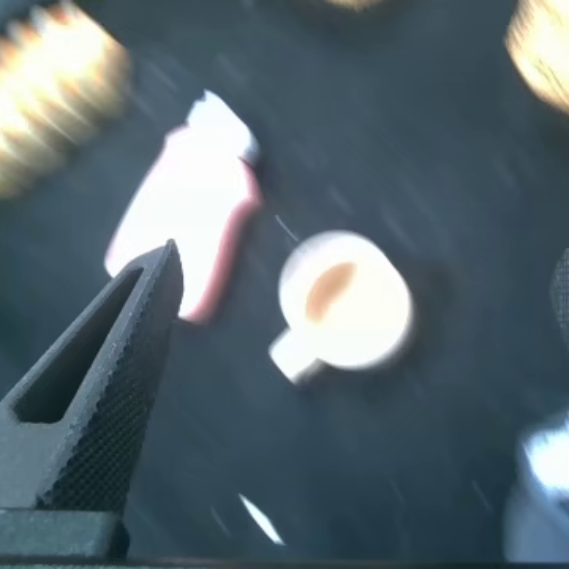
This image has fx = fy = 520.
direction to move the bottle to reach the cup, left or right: right
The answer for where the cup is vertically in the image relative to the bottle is down.
